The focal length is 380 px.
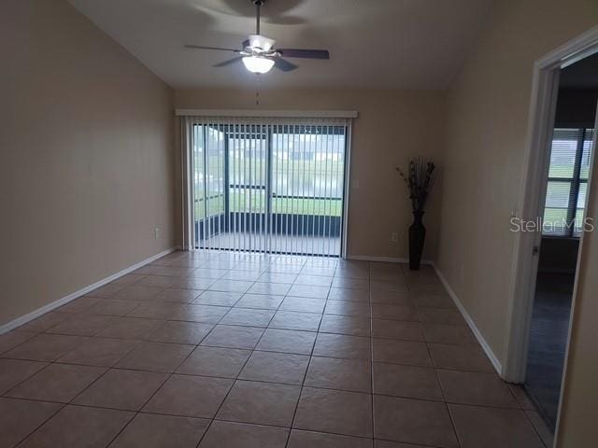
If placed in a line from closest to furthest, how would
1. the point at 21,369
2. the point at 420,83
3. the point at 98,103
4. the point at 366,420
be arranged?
the point at 366,420 < the point at 21,369 < the point at 98,103 < the point at 420,83

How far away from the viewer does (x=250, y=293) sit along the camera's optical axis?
4.11 metres

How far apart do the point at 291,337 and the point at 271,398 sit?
0.82m

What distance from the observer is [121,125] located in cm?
442

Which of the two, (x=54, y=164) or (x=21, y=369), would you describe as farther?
(x=54, y=164)

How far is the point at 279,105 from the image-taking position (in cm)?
548

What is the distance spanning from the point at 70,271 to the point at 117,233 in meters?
0.81

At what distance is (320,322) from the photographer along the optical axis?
339 cm

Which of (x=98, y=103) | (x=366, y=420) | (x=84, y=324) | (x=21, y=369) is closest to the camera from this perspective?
(x=366, y=420)

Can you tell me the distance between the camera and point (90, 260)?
13.1 ft

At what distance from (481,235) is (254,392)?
222cm

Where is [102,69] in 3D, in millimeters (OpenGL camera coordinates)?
(-2054, 1615, -4016)

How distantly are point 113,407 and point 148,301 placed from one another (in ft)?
5.74

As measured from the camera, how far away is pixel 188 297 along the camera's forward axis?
3.95 metres

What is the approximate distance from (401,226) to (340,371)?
10.7 feet

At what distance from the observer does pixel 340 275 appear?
4883 millimetres

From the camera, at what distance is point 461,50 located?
403 cm

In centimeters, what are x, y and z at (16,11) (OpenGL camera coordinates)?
(-217, 163, -296)

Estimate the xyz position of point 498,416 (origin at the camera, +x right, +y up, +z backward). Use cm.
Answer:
(111, -107, -214)

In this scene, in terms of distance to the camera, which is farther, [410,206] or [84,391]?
[410,206]

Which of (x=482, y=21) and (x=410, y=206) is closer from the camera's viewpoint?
(x=482, y=21)

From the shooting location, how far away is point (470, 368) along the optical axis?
2664 millimetres

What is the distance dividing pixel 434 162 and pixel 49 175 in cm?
448
